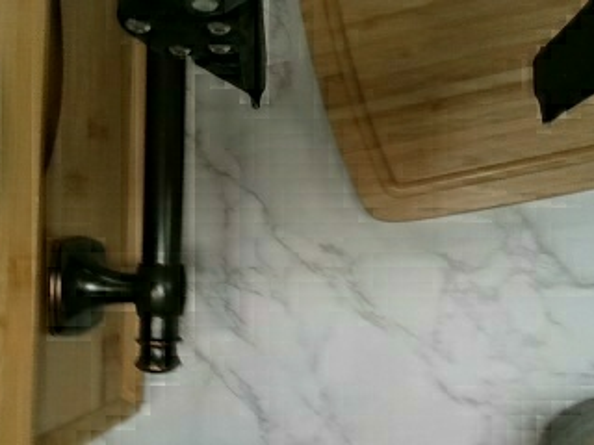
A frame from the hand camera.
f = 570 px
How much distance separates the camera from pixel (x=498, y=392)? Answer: Roughly 35.3 cm.
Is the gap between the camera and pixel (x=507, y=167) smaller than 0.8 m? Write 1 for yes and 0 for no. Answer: 1
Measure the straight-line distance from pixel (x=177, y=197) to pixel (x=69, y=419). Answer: Close to 13.2 cm.
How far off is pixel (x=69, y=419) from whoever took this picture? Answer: It's roughly 30.6 cm from the lens.
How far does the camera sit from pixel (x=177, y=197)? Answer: Roughly 30.4 cm from the viewpoint.
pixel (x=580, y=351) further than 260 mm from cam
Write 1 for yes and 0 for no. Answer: 1
